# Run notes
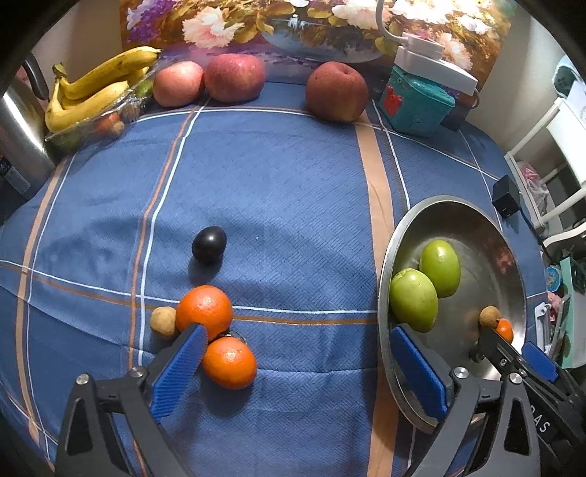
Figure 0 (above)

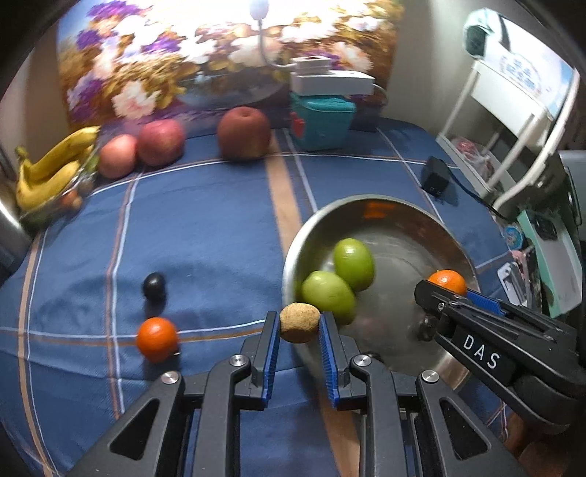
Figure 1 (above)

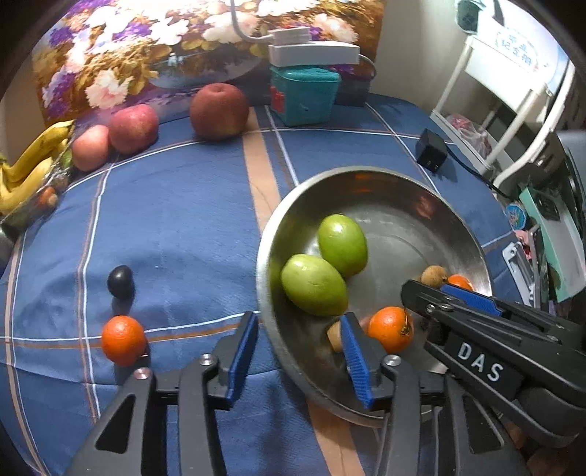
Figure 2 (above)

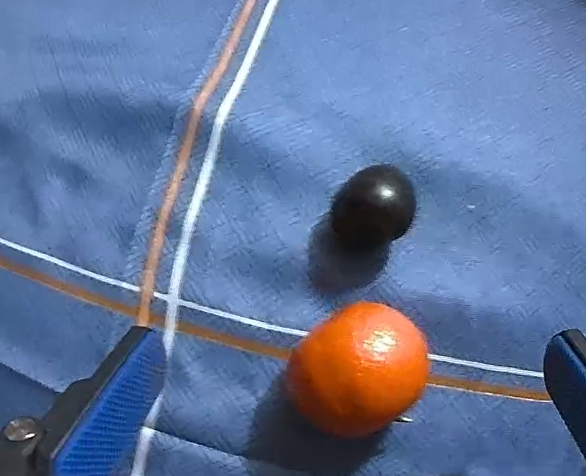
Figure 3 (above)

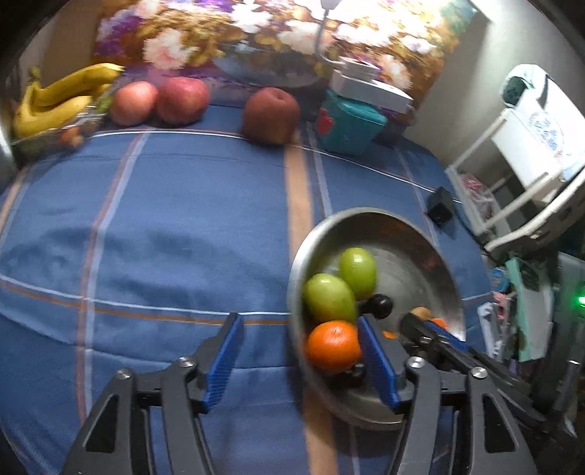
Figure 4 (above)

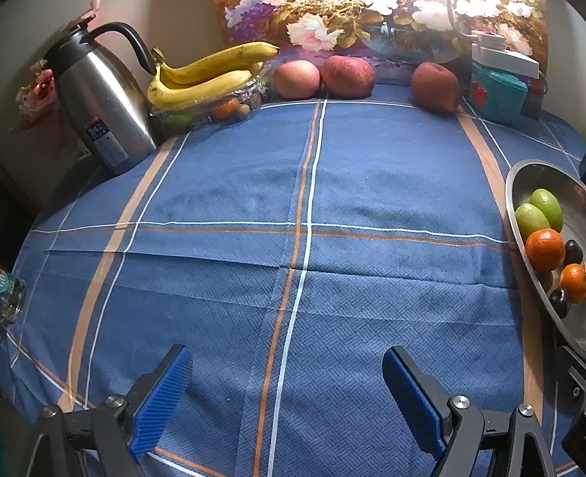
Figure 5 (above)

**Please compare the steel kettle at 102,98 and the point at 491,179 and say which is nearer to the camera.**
The point at 491,179 is closer.

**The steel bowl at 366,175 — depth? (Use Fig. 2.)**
It's 20.2 cm away.

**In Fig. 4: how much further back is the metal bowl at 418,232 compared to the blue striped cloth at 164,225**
Close to 6.4 cm.

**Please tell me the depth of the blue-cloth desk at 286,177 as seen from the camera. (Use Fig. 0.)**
It's 19.0 cm away.

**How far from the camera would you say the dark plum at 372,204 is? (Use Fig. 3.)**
Close to 13.2 cm.

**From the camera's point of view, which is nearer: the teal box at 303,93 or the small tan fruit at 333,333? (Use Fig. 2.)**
Pretty sure it's the small tan fruit.

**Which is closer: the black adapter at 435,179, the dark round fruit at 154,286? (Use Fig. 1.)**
The dark round fruit is in front.

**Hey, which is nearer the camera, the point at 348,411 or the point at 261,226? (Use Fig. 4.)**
The point at 348,411 is closer to the camera.

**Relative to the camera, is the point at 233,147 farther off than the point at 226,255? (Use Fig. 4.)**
Yes

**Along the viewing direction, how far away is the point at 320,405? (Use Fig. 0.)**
About 13.8 cm.

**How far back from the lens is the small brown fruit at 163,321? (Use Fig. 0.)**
The small brown fruit at 163,321 sits about 12.4 cm away.

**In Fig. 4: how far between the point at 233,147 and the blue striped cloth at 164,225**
About 12.9 cm.

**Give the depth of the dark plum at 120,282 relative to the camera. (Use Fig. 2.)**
13.6 cm.

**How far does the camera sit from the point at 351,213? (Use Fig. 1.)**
That's 23.0 cm.

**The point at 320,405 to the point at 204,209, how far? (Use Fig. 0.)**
Estimated: 17.7 cm.

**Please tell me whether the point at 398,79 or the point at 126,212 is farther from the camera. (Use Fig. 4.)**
The point at 398,79 is the farther one.

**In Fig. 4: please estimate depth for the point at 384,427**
Depth: 12.7 cm.

